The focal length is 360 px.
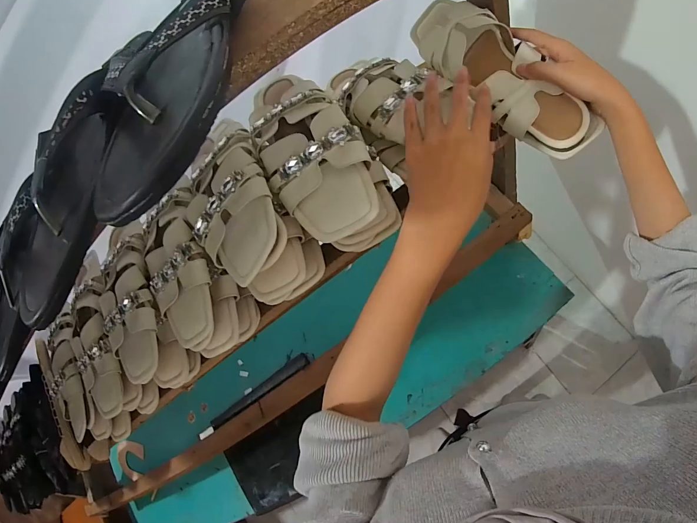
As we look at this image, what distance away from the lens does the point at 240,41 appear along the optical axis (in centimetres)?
21.3

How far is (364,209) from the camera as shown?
12.42 inches

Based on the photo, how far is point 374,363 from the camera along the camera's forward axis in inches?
12.25

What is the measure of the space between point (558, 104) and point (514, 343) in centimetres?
52.2

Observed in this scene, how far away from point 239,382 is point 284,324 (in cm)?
22.1

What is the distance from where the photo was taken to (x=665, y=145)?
44.8 centimetres

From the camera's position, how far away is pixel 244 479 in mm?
807

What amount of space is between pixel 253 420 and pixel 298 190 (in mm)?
481

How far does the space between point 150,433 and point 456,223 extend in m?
1.176

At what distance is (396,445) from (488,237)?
1.283ft

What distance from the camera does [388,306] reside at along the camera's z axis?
30.2 centimetres

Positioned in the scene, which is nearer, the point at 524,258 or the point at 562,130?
the point at 562,130

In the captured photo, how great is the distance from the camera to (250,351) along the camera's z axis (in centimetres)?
90.9

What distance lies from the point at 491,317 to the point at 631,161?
49.7cm

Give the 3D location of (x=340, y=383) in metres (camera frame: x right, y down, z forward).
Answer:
(-0.012, 0.115, 0.331)

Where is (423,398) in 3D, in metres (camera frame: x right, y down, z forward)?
(0.143, 0.287, 0.709)

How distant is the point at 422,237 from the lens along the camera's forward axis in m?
0.286

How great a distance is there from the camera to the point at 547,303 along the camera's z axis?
668 mm

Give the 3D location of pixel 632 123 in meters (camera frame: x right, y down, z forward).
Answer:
(0.259, -0.126, 0.243)
